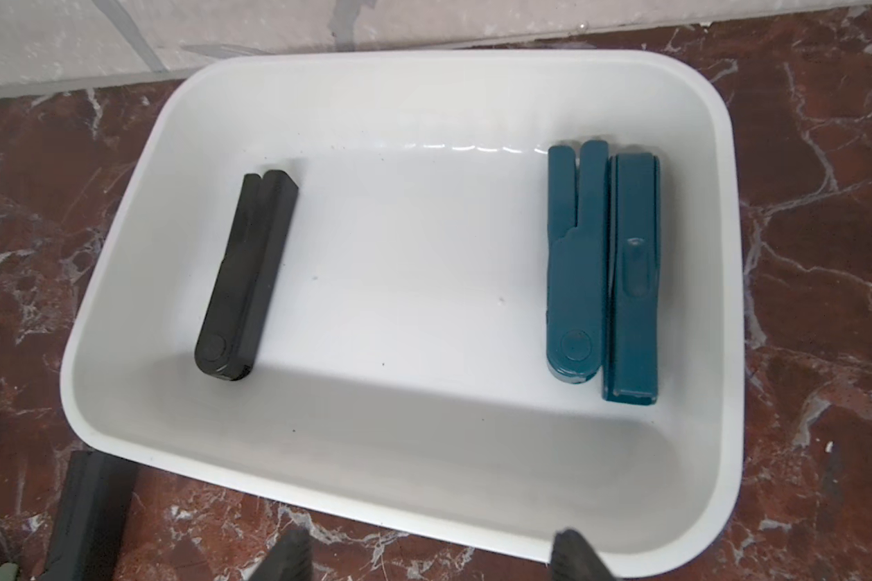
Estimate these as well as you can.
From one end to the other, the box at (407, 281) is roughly 0.36 meters.
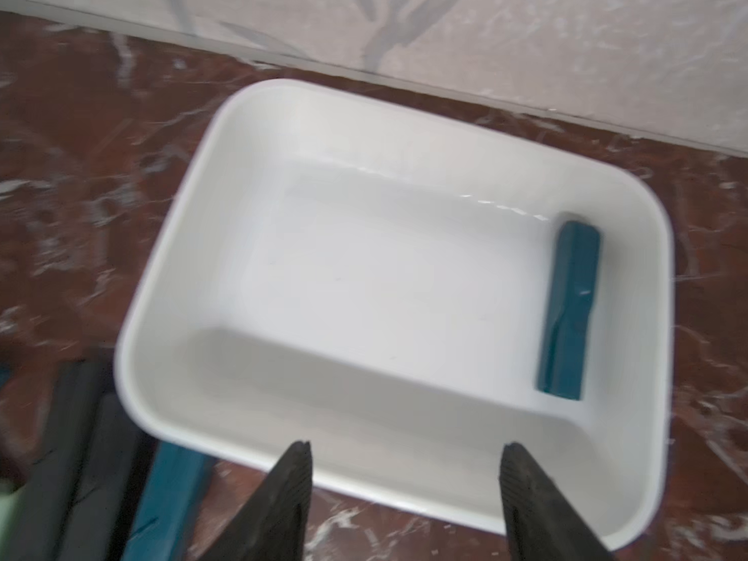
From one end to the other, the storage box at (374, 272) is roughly 0.36 meters.
